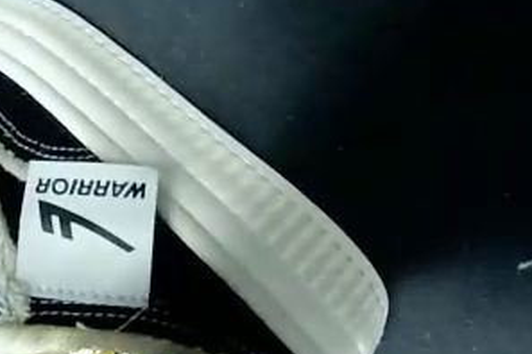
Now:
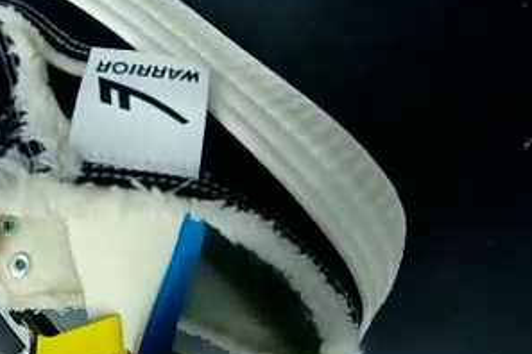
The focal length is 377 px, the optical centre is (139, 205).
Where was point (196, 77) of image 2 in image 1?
[142, 191]
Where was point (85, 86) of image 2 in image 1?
[25, 211]
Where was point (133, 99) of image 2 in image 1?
[75, 226]
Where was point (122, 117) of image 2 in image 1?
[65, 246]
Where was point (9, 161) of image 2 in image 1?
out of view
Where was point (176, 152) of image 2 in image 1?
[123, 281]
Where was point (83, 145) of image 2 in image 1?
[30, 278]
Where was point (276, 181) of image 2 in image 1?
[233, 298]
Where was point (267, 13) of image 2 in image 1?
[230, 87]
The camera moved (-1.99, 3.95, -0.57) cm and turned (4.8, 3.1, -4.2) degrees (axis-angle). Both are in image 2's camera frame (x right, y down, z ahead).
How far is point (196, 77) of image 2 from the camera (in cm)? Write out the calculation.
Same point in image 1: (142, 191)
Lens distortion: too large to triangulate
Depth by eye ≈ 10.1 cm
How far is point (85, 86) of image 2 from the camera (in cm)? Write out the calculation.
Same point in image 1: (25, 211)
Lens distortion: small
With the camera's turn undone = (25, 211) rotated by (-4.8, -3.1, 4.2) degrees = (1, 234)
Parallax in y = 234 - 86 = 148 px
Pixels from centre = 234 - 205 = 29 px
Depth = (focal length × move down - pixels from centre × move ahead) / parallax = (377 × 3.95 - 29 × (-0.57)) / 148 = (1489.15 - (-16.53)) / 148 = 1505.68 / 148 = 10.2 cm
